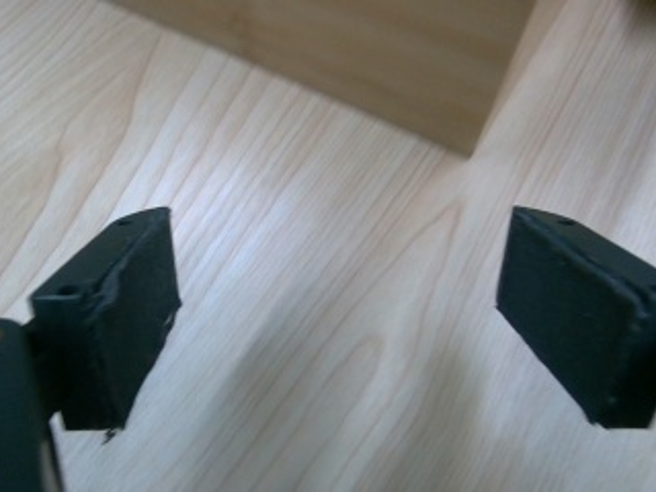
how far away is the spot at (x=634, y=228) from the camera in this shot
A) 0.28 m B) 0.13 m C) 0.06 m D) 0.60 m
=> B
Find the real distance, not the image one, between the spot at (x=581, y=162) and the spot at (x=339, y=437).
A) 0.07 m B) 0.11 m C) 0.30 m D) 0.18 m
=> B
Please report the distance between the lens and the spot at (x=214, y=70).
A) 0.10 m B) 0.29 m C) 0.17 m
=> C
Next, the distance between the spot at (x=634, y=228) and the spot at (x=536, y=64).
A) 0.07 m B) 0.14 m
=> A
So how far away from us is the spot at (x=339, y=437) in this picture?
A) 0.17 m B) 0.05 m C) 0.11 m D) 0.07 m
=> C
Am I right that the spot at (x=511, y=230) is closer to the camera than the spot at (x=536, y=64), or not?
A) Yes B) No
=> A
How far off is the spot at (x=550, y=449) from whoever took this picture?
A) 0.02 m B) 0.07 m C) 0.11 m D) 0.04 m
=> C
